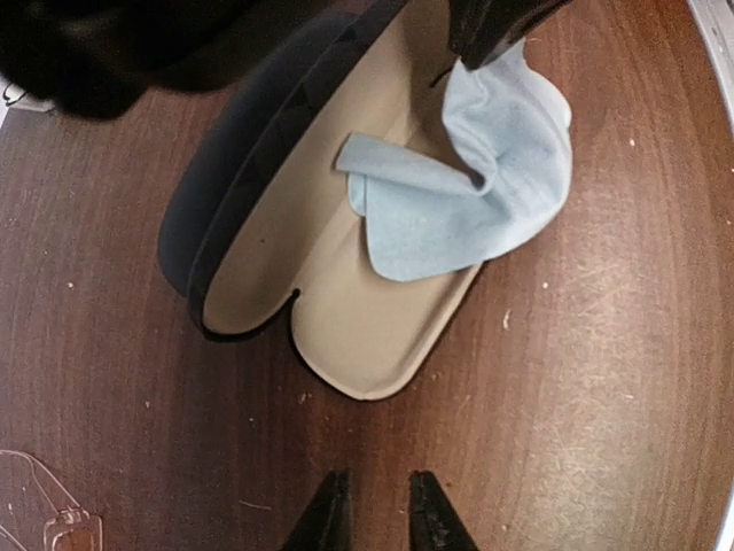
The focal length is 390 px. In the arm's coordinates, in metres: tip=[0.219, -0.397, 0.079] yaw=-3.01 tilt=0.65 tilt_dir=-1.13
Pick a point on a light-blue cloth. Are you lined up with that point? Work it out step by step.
Light-blue cloth: pixel (437, 218)
Spot straight below the gripper: (415, 440)
Error right in the picture ≈ 0.013 m
Error up in the picture ≈ 0.089 m
Picture right, in the arm's axes = (cos(yaw), sin(yaw)) = (cos(-3.01), sin(-3.01)) = (-0.991, -0.131)
Picture up, in the arm's axes = (-sin(yaw), cos(yaw)) = (0.131, -0.991)
Move = error right * picture right + error up * picture up = 0.013 * (-0.991, -0.131) + 0.089 * (0.131, -0.991) = (-0.001, -0.090) m
Goal = tip + move = (0.219, -0.397) + (-0.001, -0.090) = (0.218, -0.487) m
Distance to move = sqrt((-0.001)^2 + (-0.090)^2) = 0.090 m
Lined up (within 0.02 m)? 0.090 >= 0.02, so no
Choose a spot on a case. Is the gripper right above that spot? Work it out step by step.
Case: pixel (352, 77)
Spot straight below the gripper: (415, 440)
Error right in the picture ≈ -0.007 m
Error up in the picture ≈ 0.117 m
Picture right, in the arm's axes = (cos(yaw), sin(yaw)) = (cos(-3.01), sin(-3.01)) = (-0.991, -0.131)
Picture up, in the arm's axes = (-sin(yaw), cos(yaw)) = (0.131, -0.991)
Move = error right * picture right + error up * picture up = -0.007 * (-0.991, -0.131) + 0.117 * (0.131, -0.991) = (0.022, -0.115) m
Goal = tip + move = (0.219, -0.397) + (0.022, -0.115) = (0.241, -0.512) m
Distance to move = sqrt(0.022^2 + (-0.115)^2) = 0.117 m
Lined up (within 0.02 m)? 0.117 >= 0.02, so no
